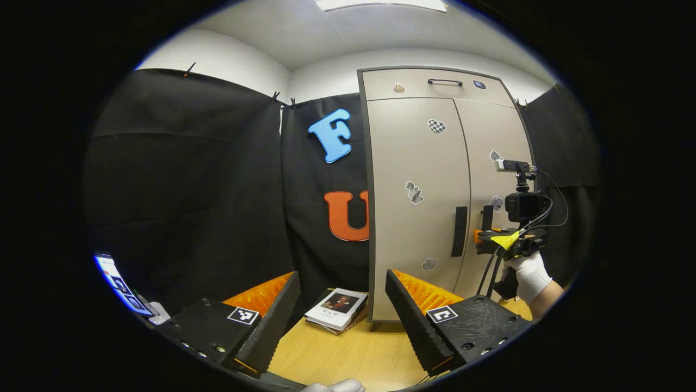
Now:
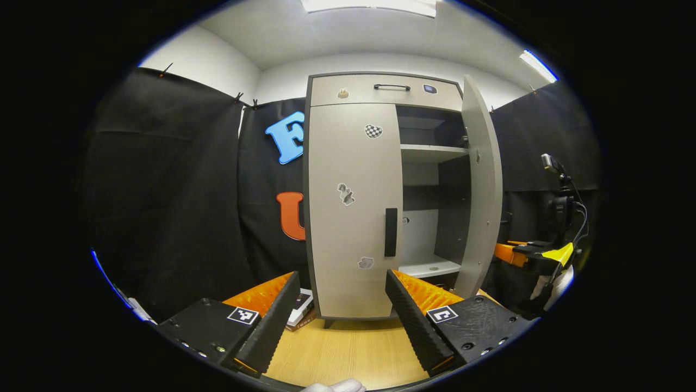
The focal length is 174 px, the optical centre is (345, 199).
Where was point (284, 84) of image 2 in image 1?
[319, 83]
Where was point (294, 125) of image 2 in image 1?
[338, 123]
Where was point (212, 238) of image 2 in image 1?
[255, 240]
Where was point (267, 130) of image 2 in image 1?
[310, 129]
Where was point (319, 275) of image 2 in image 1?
[378, 277]
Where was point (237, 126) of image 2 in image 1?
[278, 125]
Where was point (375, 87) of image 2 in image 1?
[429, 82]
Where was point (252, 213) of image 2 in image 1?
[298, 213]
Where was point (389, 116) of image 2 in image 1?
[449, 111]
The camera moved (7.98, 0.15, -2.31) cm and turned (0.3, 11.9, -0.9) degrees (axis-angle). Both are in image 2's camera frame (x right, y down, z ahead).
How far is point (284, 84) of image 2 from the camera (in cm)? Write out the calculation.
Same point in image 1: (319, 83)
Lens distortion: too large to triangulate
Depth ≈ 118.9 cm
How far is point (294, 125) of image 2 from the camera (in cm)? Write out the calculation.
Same point in image 1: (338, 123)
Lens distortion: too large to triangulate
Depth ≈ 87.5 cm
